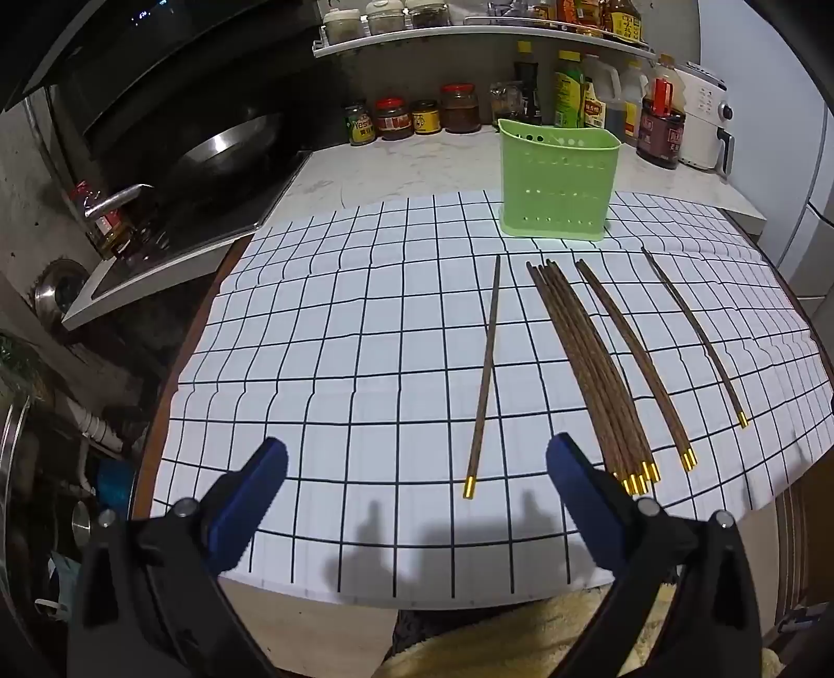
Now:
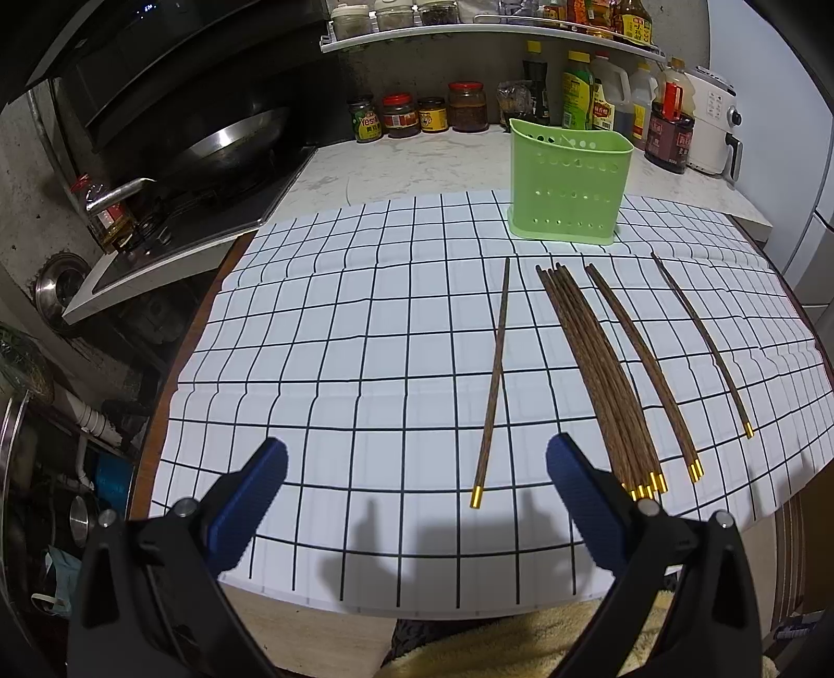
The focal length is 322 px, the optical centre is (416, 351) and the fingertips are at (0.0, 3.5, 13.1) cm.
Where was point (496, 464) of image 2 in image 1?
[488, 455]
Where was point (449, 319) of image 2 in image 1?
[441, 316]
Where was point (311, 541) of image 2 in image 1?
[309, 534]
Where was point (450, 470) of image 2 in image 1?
[443, 461]
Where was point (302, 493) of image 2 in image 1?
[299, 486]
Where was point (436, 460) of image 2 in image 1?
[429, 452]
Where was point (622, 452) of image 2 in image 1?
[613, 442]
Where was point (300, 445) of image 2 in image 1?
[298, 440]
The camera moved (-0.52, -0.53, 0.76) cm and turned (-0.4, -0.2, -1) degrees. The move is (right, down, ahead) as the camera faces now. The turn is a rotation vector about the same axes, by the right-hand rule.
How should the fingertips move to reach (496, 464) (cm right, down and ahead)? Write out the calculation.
Same point in image 1: (488, 455)
Lens distortion: too large to triangulate
Depth ≈ 21.8 cm
Right of the camera ≈ 5.8 cm
Down from the camera ≈ 8.2 cm
From the fingertips = (right, down, depth) - fingertips = (5.8, 8.2, 21.8) - (0.0, 3.5, 13.1) = (5.8, 4.7, 8.7) cm
Between the fingers? no
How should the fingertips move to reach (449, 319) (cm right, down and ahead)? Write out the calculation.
Same point in image 1: (441, 316)
Lens distortion: small
Corrected for the turn = (441, 316) rotated by (0.4, 0.2, 1) degrees = (443, 314)
Disparity in x = 443 - 449 = -6 px, too small to triangulate
Depth ≈ 30.1 cm
Right of the camera = (x - centre x) × depth / focal length = (449 - 416) × 30.1 / 322 = 3.1 cm
Down from the camera = (y - centre y) × depth / focal length = (319 - 351) × 30.1 / 322 = -3.0 cm
From the fingertips = (right, down, depth) - fingertips = (3.1, -3.0, 30.1) - (0.0, 3.5, 13.1) = (3.1, -6.5, 17.0) cm
Between the fingers? no
